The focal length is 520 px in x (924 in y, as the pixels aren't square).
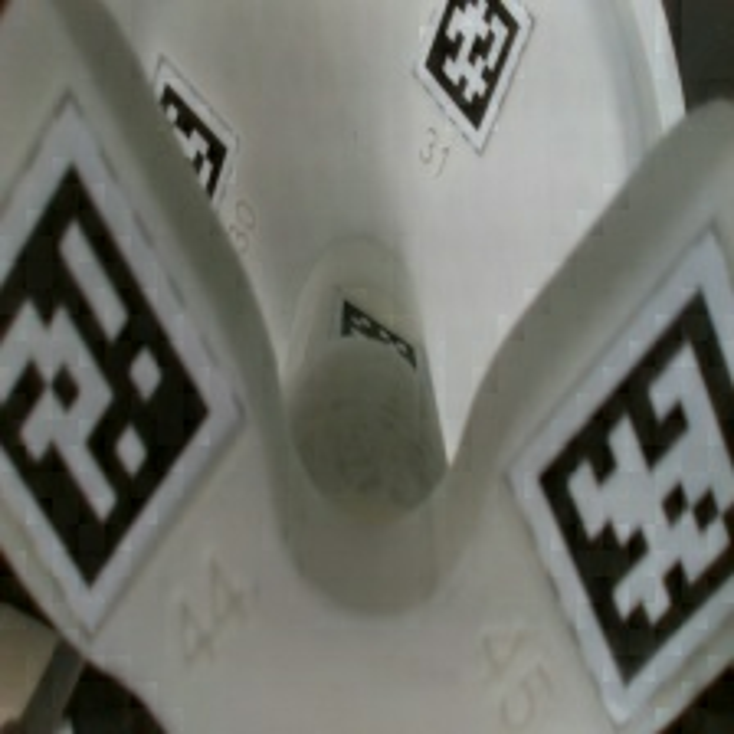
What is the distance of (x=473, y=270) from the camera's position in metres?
0.167

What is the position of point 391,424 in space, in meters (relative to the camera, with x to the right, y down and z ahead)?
(0.003, 0.006, 0.090)

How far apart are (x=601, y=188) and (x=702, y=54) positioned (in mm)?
36

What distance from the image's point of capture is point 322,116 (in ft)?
0.513

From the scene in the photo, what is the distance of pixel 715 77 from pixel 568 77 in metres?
0.046

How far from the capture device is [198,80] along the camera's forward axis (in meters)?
0.153

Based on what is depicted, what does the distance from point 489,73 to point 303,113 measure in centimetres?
5.6

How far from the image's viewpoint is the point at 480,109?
157mm

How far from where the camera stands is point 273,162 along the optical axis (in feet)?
0.521

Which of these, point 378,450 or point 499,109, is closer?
point 378,450

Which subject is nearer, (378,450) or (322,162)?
(378,450)

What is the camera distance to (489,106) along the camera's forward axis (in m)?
0.157

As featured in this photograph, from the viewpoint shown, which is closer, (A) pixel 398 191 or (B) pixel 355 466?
(B) pixel 355 466

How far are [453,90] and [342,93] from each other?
0.033m

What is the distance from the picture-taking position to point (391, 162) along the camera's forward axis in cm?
16.0

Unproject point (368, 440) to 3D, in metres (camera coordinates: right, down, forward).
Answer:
(-0.001, 0.007, 0.085)

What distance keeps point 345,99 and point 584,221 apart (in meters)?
0.078

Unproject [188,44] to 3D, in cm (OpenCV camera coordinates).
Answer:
(-5.3, -5.2, 15.1)

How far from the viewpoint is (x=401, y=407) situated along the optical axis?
0.096m

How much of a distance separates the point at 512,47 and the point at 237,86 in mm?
82

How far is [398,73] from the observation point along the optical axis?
0.154 metres
